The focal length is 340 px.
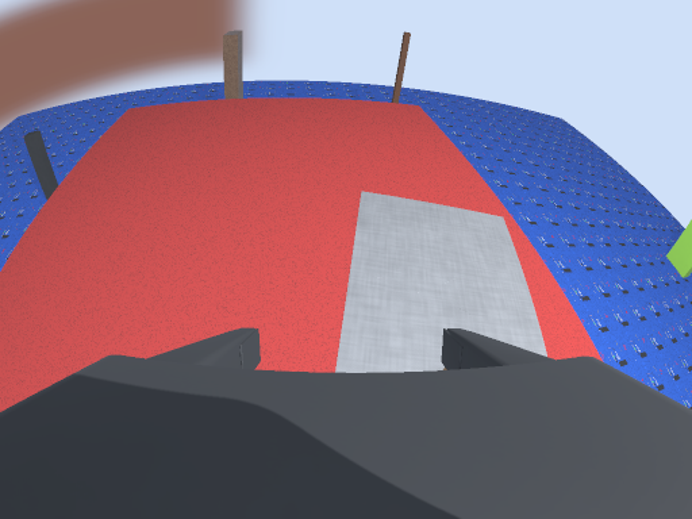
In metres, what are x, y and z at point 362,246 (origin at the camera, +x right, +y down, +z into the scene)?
(0.022, -0.017, 0.454)

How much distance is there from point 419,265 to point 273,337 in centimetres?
20.9

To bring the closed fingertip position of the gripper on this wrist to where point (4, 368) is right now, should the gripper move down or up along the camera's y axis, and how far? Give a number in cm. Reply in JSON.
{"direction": "down", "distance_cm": 8.8}

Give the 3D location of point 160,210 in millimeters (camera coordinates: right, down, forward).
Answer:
(-283, -75, 468)

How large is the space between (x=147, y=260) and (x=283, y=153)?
0.332 m

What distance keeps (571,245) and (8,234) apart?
13.153 feet

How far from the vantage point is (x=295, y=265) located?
0.417 meters

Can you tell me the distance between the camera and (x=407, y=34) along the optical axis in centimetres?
174.1

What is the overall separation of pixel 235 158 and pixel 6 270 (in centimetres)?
45.0

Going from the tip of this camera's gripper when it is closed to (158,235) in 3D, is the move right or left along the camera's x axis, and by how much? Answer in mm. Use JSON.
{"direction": "left", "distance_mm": 262}

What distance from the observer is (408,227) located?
495 mm

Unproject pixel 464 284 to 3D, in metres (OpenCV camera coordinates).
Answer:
(0.152, 0.032, 0.423)

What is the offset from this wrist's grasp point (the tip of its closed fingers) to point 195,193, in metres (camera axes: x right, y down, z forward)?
(-0.241, -0.142, 0.359)

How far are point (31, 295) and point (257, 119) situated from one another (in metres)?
0.595

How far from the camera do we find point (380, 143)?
694 millimetres

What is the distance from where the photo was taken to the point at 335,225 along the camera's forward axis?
48.1 centimetres

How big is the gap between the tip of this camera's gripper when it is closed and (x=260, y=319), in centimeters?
23.0

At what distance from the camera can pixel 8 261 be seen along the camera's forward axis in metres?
0.352

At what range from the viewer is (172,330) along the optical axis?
0.329 m

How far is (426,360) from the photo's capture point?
339 mm

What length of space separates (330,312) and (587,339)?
342 millimetres

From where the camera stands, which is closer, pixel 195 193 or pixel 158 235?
pixel 158 235

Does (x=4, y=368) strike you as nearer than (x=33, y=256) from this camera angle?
Yes

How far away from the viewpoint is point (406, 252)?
456 mm
